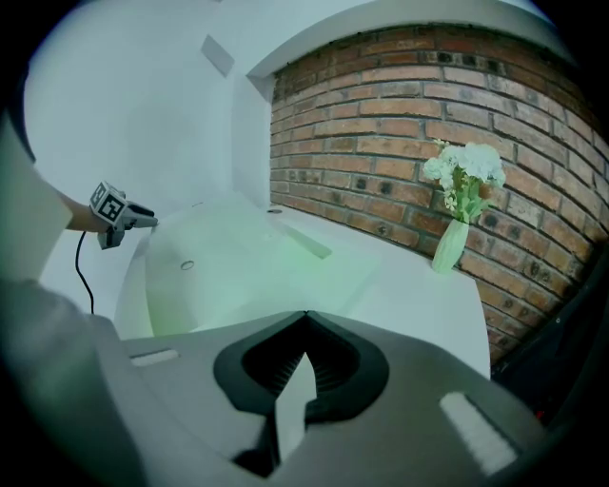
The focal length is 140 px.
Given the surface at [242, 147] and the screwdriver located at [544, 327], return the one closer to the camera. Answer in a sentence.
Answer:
No screwdriver in view, so I can't say.
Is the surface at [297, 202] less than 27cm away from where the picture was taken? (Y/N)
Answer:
N.
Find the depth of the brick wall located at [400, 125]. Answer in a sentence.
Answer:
The image puts the brick wall located at [400, 125] at a depth of 26.6cm.
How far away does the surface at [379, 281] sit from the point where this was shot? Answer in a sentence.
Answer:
The estimated depth of the surface at [379, 281] from the camera is 24.4cm.
